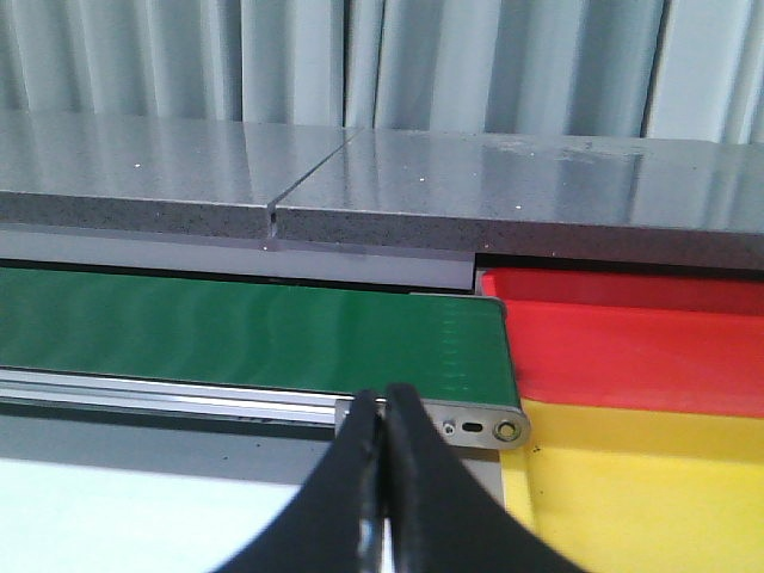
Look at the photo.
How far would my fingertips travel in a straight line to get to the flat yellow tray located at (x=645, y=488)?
Approximately 323 millimetres.

